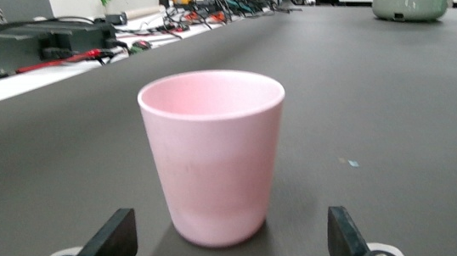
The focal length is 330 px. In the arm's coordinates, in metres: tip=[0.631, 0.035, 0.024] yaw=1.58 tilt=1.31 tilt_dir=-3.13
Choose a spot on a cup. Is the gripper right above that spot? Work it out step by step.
Cup: at (211, 154)
Spot straight below the gripper: (234, 230)
Gap right in the image ≈ -0.008 m
Gap up in the image ≈ -0.002 m
Image right, in the arm's axes = (cos(yaw), sin(yaw)) = (cos(1.58), sin(1.58)) = (-0.009, 1.000)
Image up, in the arm's axes = (-sin(yaw), cos(yaw)) = (-1.000, -0.009)
Move = gap right × image right + gap up × image up = -0.008 × (-0.009, 1.000) + (-0.002) × (-1.000, -0.009) = (0.002, -0.008) m
Goal = tip + move = (0.631, 0.035) + (0.002, -0.008) = (0.633, 0.027) m
Distance to move = √(0.002² + (-0.008)²) = 0.008 m
Lined up (within 0.02 m)? 0.008 < 0.02, so yes
